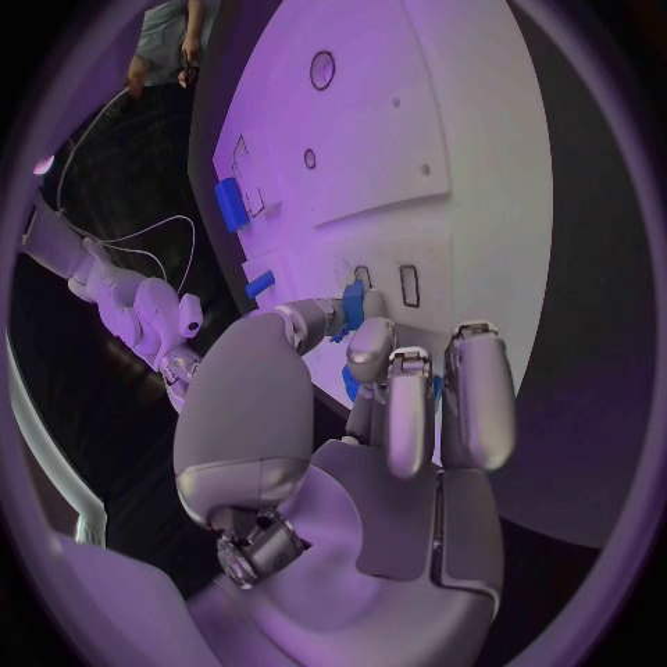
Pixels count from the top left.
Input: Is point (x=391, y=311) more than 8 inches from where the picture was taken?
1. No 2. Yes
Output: 1
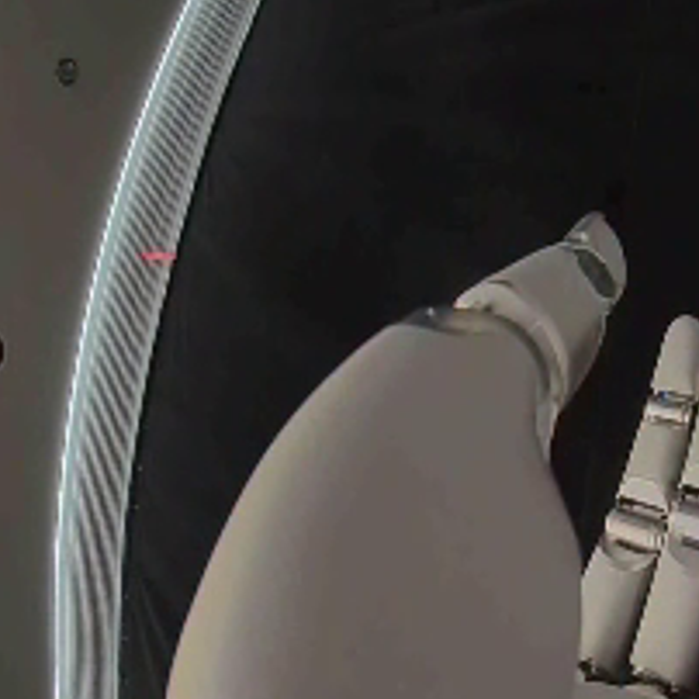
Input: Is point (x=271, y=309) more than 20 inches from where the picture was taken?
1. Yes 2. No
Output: 1
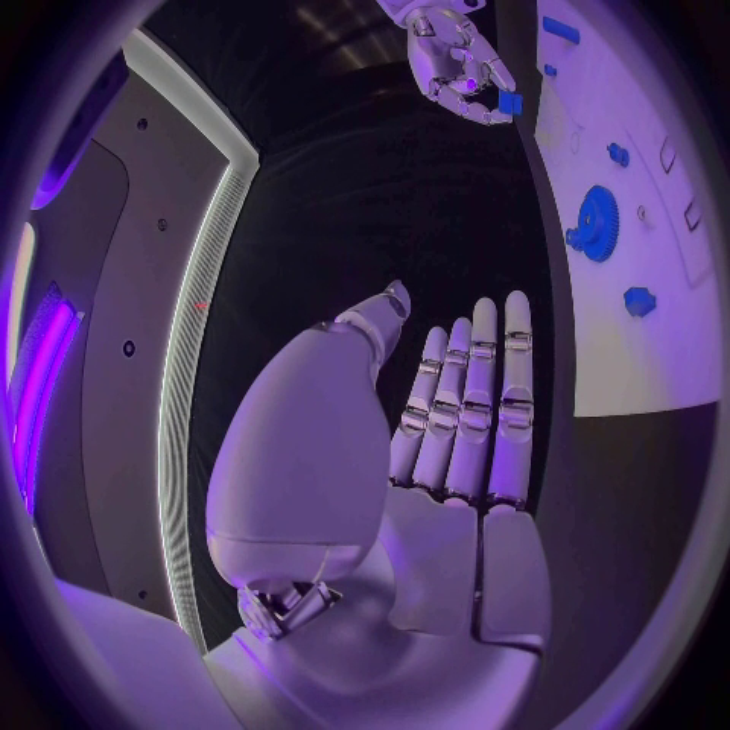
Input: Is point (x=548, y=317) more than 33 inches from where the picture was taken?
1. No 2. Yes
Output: 1
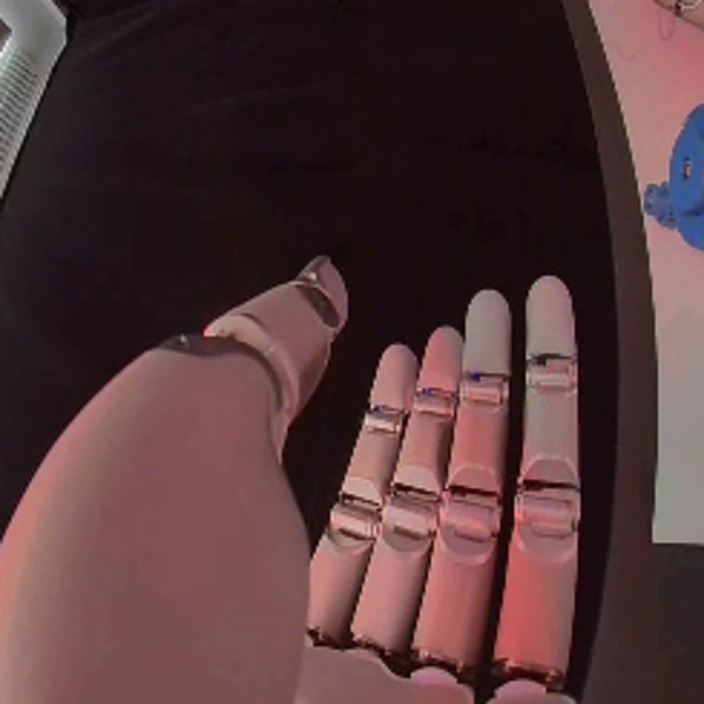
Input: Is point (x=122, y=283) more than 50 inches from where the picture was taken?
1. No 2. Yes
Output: 1
